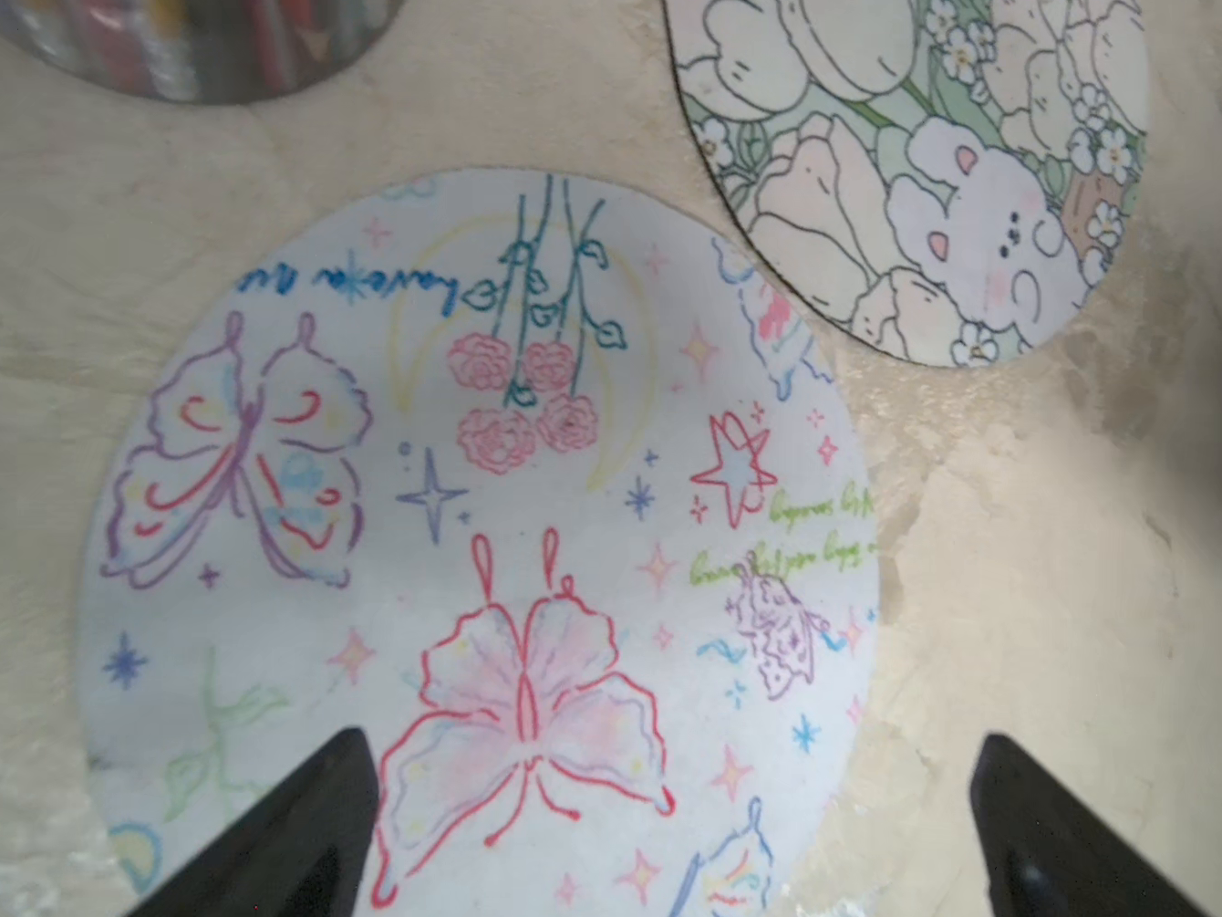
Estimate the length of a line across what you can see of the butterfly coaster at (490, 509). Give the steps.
Physical span ≈ 16.6 cm
Edge pixels: (83, 576), (876, 576)
Span in the image = 876 - 83 = 793 px
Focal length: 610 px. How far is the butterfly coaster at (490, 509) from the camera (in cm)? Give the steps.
Depth = focal length · physical span / span in the image = 610 · 16.6 / 793 = 12.8 cm
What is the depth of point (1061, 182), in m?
0.19
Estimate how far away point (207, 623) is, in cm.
11.2
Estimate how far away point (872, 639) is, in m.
0.17
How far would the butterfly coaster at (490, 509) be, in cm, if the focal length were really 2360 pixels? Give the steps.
Depth = focal length · physical span / span in the image = 2360 · 16.6 / 793 = 49.4 cm
